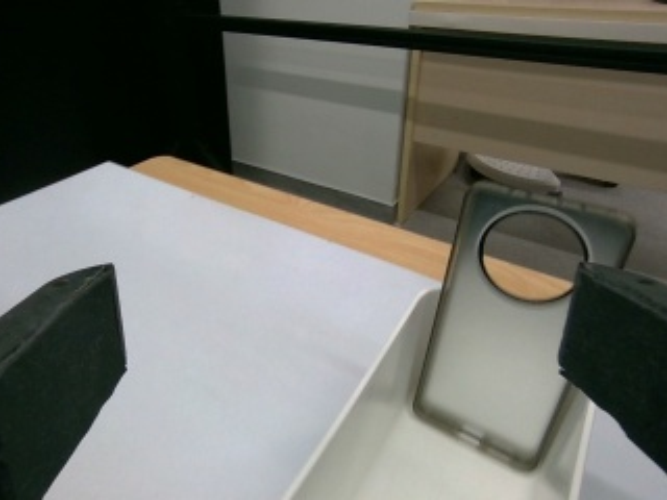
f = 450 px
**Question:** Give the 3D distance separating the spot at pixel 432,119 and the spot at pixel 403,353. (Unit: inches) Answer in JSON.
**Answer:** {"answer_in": 52.2}

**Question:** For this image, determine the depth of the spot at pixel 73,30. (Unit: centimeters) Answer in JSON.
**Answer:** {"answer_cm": 107.2}

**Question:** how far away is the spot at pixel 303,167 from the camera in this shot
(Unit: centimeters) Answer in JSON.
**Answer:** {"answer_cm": 181.1}

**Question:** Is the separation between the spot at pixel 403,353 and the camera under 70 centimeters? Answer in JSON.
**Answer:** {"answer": true}

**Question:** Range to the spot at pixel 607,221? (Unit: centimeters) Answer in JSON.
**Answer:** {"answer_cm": 22.1}

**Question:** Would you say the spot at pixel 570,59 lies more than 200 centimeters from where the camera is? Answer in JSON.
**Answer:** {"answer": false}

